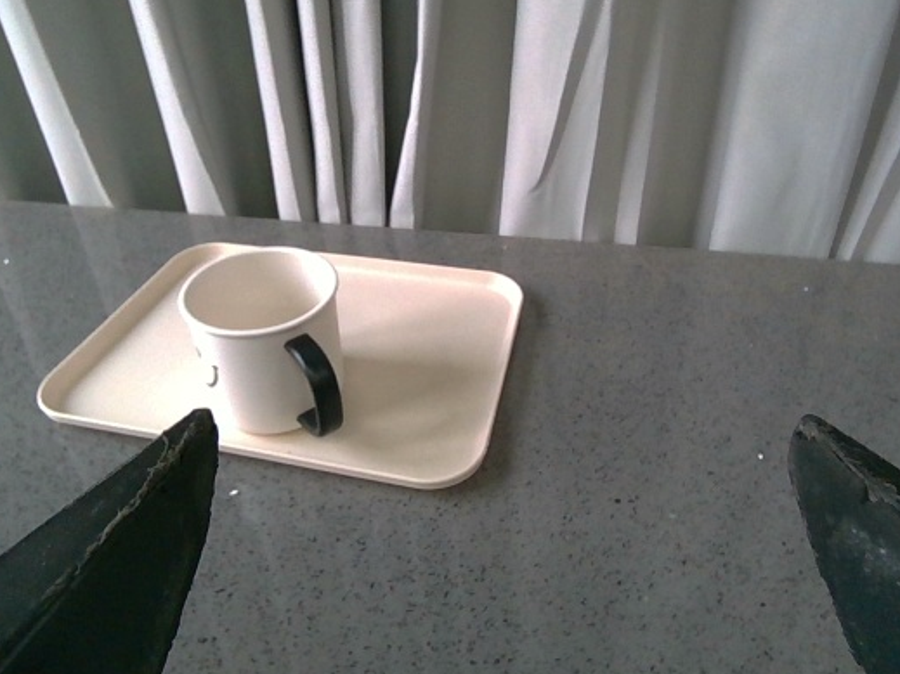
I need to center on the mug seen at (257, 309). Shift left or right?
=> left
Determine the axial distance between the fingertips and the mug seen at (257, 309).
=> about 0.309 m
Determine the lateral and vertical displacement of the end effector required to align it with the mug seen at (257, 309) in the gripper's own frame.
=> left: 0.135 m, down: 0.177 m
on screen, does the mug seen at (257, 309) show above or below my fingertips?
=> above
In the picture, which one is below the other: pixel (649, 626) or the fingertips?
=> pixel (649, 626)
